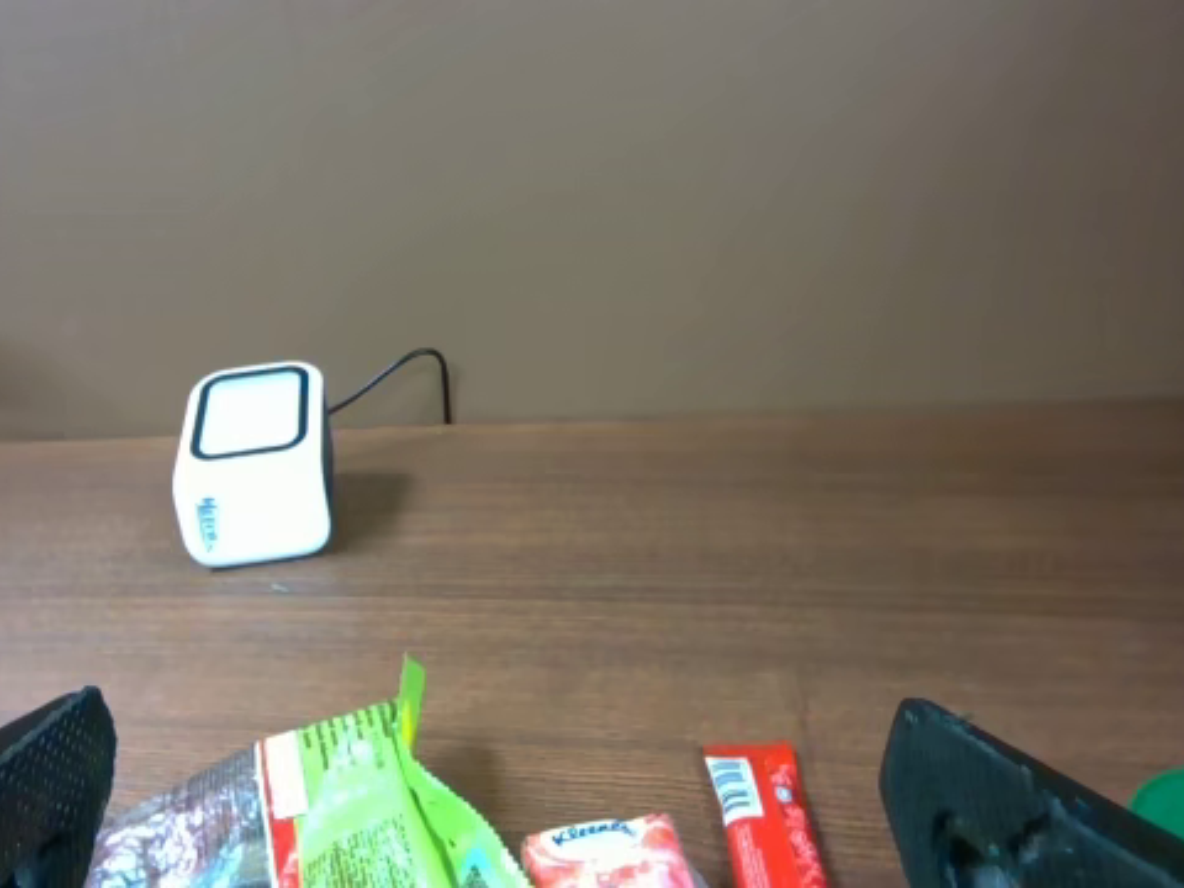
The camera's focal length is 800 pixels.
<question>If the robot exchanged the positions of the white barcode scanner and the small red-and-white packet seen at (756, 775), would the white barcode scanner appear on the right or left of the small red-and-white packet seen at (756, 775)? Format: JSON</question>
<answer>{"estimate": "right"}</answer>
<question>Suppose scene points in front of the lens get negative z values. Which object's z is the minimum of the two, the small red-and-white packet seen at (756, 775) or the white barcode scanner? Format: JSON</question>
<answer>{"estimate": "the white barcode scanner"}</answer>
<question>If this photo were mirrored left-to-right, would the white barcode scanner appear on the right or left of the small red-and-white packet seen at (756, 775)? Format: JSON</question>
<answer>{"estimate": "right"}</answer>
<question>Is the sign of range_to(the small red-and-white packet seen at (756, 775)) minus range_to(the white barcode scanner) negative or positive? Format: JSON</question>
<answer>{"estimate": "negative"}</answer>
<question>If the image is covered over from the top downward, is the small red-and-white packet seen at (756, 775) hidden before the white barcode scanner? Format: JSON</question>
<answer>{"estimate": "no"}</answer>
